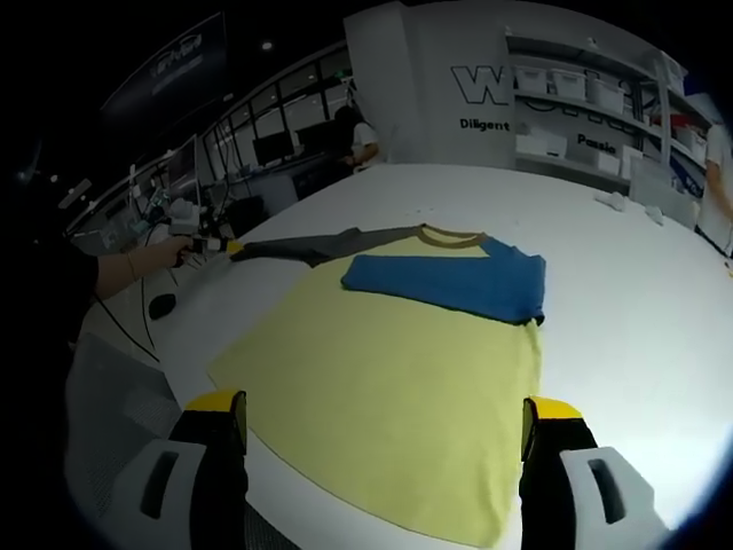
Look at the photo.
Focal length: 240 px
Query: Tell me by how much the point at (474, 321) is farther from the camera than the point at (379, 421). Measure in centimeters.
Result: 7.1
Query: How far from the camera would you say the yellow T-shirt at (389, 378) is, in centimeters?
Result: 22.6
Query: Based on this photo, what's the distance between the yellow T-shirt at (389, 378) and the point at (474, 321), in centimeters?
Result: 11.8
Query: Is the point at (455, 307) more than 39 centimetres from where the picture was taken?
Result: no
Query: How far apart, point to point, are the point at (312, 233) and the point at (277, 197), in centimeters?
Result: 196.2
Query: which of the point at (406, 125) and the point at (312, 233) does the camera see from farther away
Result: point at (406, 125)
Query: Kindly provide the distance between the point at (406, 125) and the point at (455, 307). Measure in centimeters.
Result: 248.2
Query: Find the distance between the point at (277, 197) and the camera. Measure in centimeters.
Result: 213.8
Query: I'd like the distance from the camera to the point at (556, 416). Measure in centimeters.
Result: 7.0
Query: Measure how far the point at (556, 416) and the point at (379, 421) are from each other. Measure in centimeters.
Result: 15.7
